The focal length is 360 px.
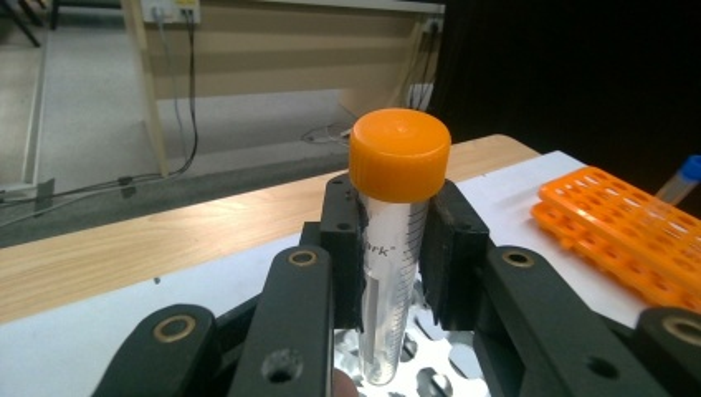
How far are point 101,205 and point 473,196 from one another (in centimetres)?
136.4

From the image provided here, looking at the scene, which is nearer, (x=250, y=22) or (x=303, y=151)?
(x=250, y=22)

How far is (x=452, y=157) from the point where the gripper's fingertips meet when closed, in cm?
46.8

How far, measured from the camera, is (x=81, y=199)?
131.0 cm

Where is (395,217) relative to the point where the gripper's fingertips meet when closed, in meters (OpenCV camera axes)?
(0.001, 0.003, -0.023)

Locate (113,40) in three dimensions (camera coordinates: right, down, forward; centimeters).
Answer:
(-186.9, -124.7, 280.6)

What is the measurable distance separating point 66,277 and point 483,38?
1.410 m

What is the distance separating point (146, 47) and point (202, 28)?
19.4cm

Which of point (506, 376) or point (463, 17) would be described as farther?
point (463, 17)

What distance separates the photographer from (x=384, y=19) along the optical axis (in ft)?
5.151

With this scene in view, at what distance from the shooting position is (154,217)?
35.3cm

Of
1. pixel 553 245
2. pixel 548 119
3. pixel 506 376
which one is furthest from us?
pixel 548 119

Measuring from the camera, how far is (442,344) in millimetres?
181

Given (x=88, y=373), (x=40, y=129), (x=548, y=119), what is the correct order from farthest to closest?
1. (x=40, y=129)
2. (x=548, y=119)
3. (x=88, y=373)

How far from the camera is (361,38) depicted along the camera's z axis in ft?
5.170

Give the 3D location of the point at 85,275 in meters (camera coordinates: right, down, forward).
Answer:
(-0.215, 0.062, 0.289)

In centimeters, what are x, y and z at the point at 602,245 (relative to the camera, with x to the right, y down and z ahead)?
(25.3, 4.7, 35.7)

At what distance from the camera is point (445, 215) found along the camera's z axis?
0.085 metres

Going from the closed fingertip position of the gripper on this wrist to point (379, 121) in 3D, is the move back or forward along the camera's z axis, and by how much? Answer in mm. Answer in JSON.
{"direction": "back", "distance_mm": 22}

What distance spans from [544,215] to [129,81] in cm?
252.6

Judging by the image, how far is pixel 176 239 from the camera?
33.5 centimetres

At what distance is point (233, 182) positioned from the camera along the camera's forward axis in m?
1.520

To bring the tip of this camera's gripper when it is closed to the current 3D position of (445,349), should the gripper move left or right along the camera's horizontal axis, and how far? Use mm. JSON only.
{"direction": "right", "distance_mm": 38}

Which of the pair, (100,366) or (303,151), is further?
(303,151)

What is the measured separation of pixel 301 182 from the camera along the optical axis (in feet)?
1.444

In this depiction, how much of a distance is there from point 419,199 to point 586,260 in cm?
36.5

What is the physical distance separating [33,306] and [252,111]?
1.980 m
